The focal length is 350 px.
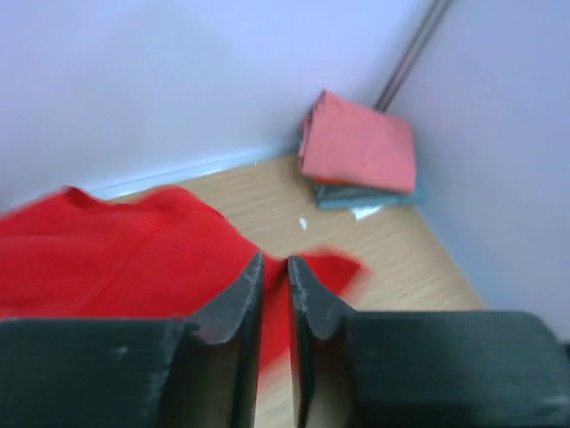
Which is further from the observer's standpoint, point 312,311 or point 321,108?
point 321,108

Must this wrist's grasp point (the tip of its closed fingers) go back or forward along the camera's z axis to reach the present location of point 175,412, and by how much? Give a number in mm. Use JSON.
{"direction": "back", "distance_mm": 114}

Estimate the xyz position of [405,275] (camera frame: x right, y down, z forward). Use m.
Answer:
(0.263, 0.131, 0.764)

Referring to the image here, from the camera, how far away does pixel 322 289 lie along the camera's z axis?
0.100 metres

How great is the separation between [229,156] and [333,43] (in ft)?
1.095

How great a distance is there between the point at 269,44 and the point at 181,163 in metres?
0.319

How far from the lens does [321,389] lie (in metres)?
0.059

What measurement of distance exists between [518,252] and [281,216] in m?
0.501

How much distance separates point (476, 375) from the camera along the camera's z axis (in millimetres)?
31

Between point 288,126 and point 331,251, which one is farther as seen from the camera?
point 288,126

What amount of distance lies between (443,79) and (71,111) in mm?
728

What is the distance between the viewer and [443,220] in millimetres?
867

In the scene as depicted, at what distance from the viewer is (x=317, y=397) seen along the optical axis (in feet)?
0.208

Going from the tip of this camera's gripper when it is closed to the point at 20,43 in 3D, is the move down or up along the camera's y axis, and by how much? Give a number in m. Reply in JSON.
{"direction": "up", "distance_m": 0.238}

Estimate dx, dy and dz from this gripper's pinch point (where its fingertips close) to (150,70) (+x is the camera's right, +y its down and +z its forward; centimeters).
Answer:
(-21.4, -25.0, 40.5)

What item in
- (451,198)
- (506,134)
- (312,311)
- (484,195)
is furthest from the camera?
(451,198)

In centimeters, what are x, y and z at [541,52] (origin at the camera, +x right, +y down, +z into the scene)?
(43.0, -27.5, 58.2)

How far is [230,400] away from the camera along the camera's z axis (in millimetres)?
63

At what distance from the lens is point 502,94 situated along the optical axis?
65.7cm

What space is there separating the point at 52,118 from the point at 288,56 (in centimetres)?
41.8

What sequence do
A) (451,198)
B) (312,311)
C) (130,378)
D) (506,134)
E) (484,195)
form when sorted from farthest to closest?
1. (451,198)
2. (484,195)
3. (506,134)
4. (312,311)
5. (130,378)

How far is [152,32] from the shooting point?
1.657 feet

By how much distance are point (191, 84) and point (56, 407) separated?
64.9cm

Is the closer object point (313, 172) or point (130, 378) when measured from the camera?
point (130, 378)

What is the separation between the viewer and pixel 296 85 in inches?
28.94

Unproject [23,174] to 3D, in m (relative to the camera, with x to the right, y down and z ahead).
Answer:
(-0.462, -0.073, 0.609)

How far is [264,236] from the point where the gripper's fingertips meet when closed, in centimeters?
59.2
